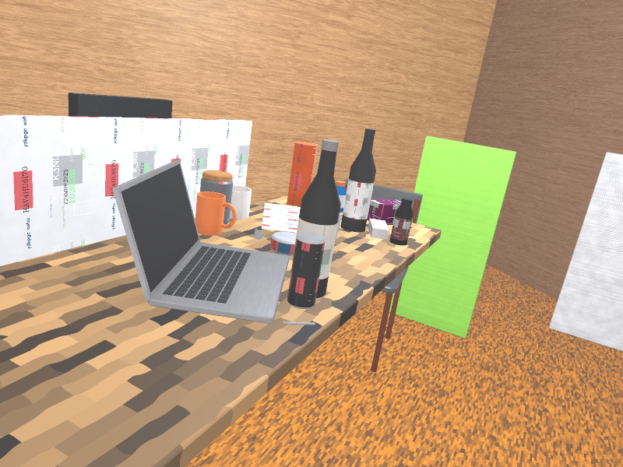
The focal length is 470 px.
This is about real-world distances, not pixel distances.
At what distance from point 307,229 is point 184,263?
0.271m

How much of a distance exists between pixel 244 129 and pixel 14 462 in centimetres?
150.6

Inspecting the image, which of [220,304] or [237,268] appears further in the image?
[237,268]

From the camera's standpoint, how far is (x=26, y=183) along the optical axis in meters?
1.117

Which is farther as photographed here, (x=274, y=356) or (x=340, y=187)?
(x=340, y=187)

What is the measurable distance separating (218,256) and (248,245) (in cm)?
14.4

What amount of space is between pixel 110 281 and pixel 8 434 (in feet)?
1.291

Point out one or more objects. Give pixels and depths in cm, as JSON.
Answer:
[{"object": "laptop", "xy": [189, 260], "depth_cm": 97.9}, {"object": "bottle", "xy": [360, 187], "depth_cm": 136.7}, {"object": "box", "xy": [301, 171], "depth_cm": 157.1}]

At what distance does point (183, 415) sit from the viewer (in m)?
0.555

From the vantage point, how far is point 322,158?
864mm

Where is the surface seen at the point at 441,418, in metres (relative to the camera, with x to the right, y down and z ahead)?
(0.570, 0.813, 2.069)

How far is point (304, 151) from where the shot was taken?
155.1 cm

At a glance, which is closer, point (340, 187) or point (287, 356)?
point (287, 356)

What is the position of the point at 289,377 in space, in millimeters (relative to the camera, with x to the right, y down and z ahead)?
(-103, 673, 2191)

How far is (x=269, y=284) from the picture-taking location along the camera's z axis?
921 millimetres

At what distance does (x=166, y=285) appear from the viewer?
851 millimetres

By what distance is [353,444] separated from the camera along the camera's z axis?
1.833 m

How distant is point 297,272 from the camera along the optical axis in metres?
0.845
